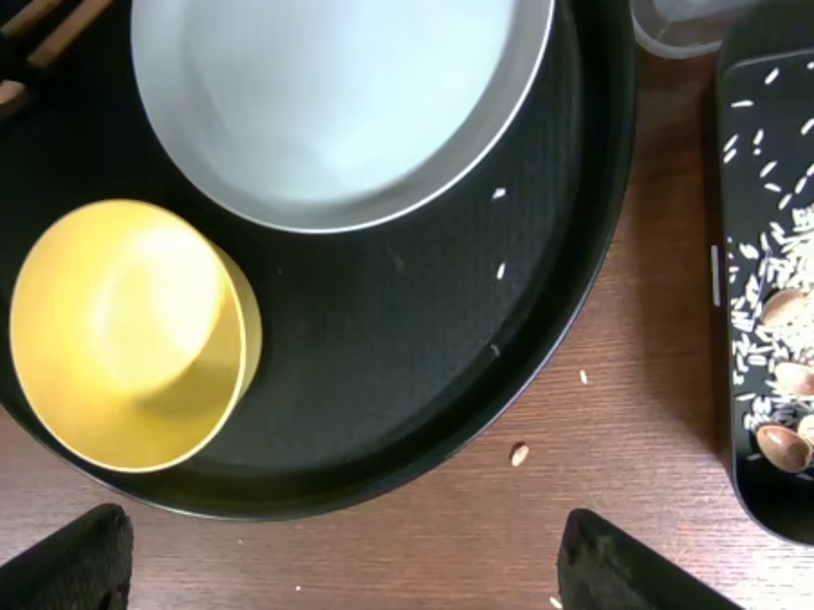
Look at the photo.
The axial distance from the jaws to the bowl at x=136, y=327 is 203 mm.
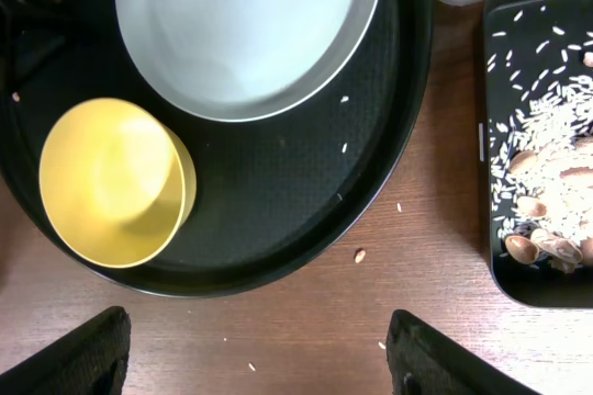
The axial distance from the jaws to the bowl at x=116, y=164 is 207 mm.
